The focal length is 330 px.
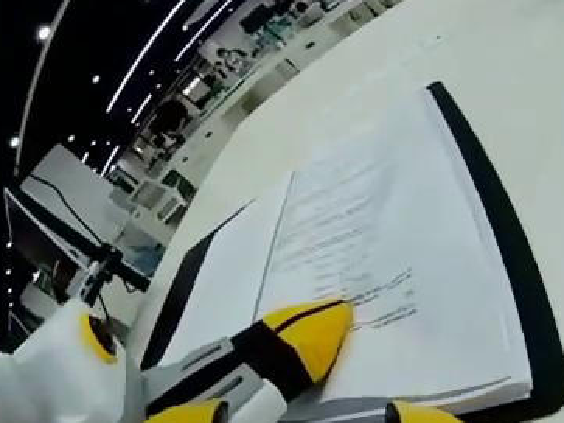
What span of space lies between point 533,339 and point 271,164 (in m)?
0.470

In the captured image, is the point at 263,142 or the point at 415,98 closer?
the point at 415,98

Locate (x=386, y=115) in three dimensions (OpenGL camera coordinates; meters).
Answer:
(0.104, 0.101, -0.317)

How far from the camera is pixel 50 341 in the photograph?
0.106 metres

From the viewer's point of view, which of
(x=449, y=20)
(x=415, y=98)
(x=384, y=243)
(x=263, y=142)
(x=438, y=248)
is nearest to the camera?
(x=438, y=248)

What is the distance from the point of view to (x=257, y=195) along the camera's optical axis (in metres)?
0.480

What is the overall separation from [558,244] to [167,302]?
0.511m

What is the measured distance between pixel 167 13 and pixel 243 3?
5.592 ft

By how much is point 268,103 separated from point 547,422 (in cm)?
108.2

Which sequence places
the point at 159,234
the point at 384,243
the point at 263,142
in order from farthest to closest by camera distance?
the point at 159,234 > the point at 263,142 > the point at 384,243

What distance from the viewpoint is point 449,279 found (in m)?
0.139

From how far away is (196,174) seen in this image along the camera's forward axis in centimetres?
295.1

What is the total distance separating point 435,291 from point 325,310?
6.1cm

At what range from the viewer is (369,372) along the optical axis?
13.7 cm

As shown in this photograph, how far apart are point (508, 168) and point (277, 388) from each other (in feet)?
0.596

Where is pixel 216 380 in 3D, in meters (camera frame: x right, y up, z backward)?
(-0.036, -0.089, -0.157)

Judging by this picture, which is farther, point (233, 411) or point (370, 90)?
point (370, 90)

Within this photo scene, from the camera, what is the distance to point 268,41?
16.447 ft

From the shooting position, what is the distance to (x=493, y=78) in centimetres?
23.6

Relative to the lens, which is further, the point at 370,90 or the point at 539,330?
the point at 370,90

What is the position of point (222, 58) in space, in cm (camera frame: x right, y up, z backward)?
(-112.9, 294.6, -572.4)

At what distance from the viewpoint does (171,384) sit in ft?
0.504

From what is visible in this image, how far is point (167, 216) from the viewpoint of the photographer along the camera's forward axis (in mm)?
3358
